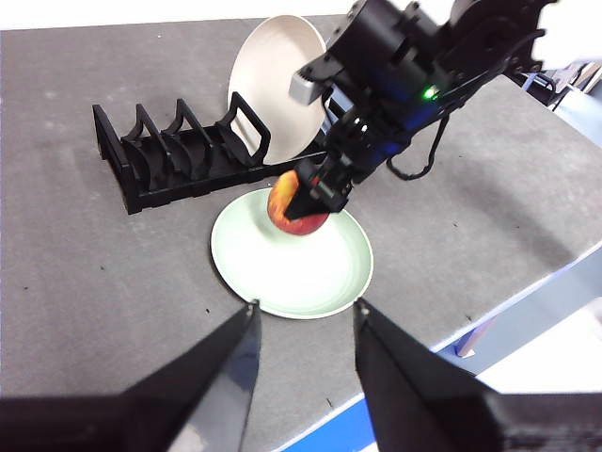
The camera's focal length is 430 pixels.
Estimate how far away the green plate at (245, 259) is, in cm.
51.6
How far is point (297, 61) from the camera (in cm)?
58.9
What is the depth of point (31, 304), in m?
0.43
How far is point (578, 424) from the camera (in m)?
0.05
